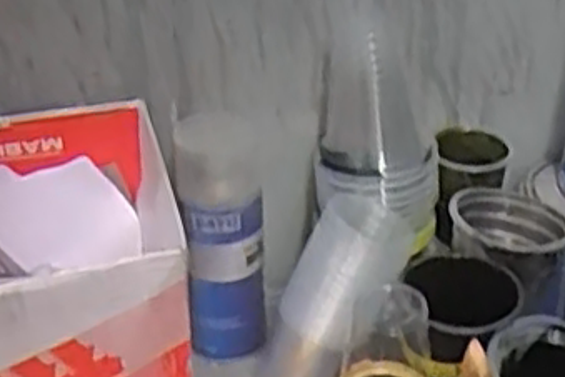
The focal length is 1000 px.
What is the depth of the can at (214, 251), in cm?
77.6
